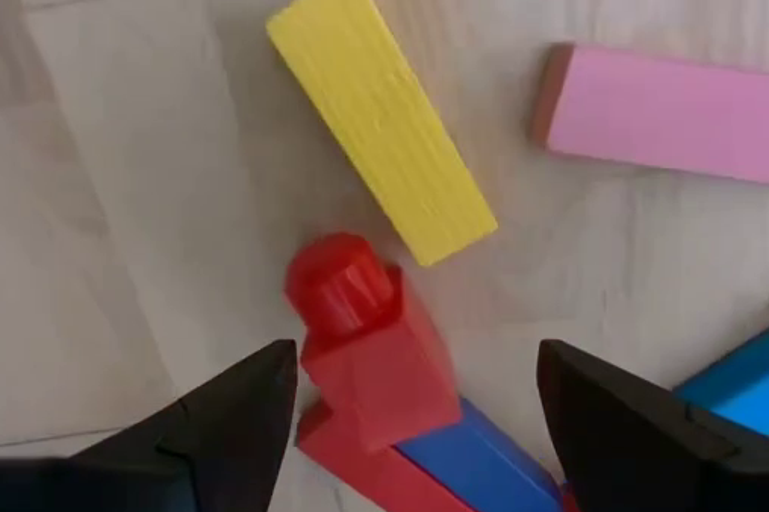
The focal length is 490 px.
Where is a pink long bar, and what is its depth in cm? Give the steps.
Position in the image: (703, 115)
Endpoints: (688, 171), (703, 66)
Size in the image = √((703 − 688)² + (171 − 66)²) = 106 px
Physical size ≈ 2.4 cm
Distance = focal length × physical size ÷ size in the image = 490 × 2.4 ÷ 106 = 11.1 cm
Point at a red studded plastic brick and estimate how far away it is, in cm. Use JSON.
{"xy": [370, 355], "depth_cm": 12.7}
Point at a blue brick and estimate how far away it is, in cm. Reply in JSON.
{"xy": [483, 462], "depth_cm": 16.7}
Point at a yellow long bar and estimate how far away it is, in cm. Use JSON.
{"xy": [382, 123], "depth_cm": 11.8}
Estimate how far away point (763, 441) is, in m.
0.063
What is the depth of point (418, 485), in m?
0.170
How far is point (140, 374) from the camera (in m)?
0.173
